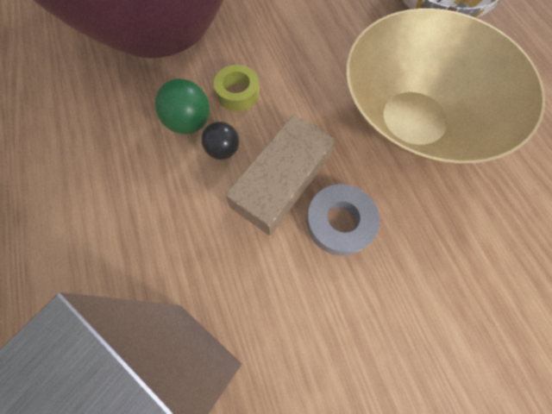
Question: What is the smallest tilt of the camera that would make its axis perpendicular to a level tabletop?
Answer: Roughly 20 deg.

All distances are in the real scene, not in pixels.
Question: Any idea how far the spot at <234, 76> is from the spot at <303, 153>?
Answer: Roughly 6 in.

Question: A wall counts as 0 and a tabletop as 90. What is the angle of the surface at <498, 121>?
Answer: Roughly 42 deg.

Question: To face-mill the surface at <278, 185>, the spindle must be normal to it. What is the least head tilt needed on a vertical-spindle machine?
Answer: Roughly 0 deg.

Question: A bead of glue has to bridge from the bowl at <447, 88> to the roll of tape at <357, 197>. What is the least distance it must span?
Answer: Roughly 2 in.

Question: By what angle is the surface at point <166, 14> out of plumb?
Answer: Roughly 18 deg.

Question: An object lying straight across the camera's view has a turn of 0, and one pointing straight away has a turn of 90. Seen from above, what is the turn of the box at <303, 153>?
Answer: Roughly 54 deg.

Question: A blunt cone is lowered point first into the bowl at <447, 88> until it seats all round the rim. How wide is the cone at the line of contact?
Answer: Roughly 7 in.

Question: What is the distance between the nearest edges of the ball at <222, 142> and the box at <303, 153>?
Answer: Roughly 1 in.

